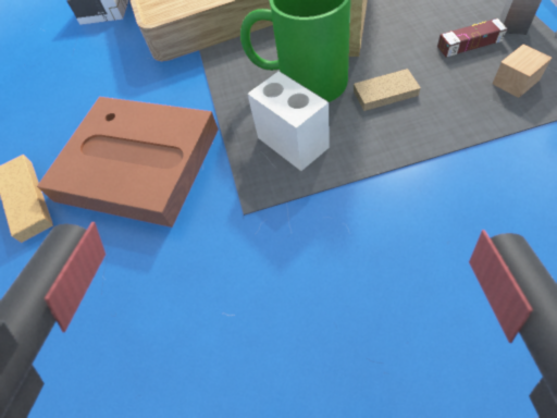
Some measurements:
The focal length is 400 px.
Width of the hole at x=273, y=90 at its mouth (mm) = 20
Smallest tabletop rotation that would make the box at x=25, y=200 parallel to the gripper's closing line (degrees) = 57
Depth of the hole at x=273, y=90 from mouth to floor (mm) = 15
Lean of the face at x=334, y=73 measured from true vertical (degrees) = 0
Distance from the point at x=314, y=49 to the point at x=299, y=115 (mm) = 76
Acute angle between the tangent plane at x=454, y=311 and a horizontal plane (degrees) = 0
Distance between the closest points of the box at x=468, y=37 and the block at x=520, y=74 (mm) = 40
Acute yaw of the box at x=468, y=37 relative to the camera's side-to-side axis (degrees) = 15
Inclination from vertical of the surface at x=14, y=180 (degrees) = 90
